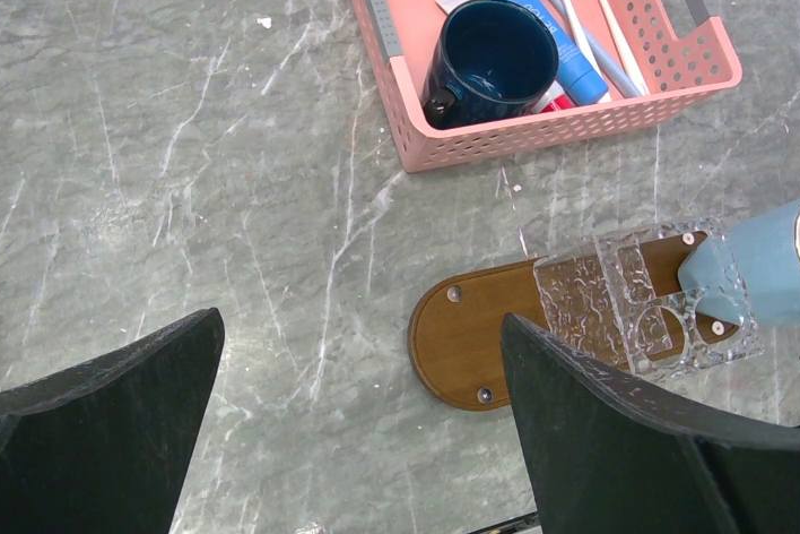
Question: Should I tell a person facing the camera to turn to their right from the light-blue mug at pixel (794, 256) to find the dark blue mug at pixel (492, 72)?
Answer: Yes

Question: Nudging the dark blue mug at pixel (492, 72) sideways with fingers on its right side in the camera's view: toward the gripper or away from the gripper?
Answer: Toward the gripper

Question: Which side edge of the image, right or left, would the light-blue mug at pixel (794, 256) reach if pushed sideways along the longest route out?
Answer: Left

